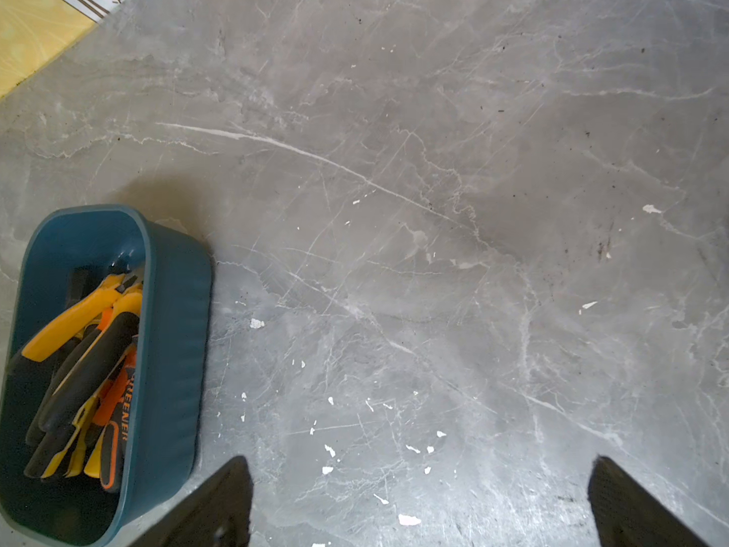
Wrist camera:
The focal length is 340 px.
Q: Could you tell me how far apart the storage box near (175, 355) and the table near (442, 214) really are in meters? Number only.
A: 0.240
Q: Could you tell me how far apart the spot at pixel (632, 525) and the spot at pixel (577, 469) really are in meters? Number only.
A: 0.162
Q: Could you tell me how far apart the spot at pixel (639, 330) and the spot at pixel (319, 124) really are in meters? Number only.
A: 0.287
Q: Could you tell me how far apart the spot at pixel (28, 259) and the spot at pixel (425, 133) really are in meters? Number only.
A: 0.368
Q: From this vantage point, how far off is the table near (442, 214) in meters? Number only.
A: 0.251
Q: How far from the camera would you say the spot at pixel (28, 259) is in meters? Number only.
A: 0.352
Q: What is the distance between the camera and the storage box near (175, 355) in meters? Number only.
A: 0.299
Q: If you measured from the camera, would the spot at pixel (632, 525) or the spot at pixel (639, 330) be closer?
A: spot at pixel (632, 525)
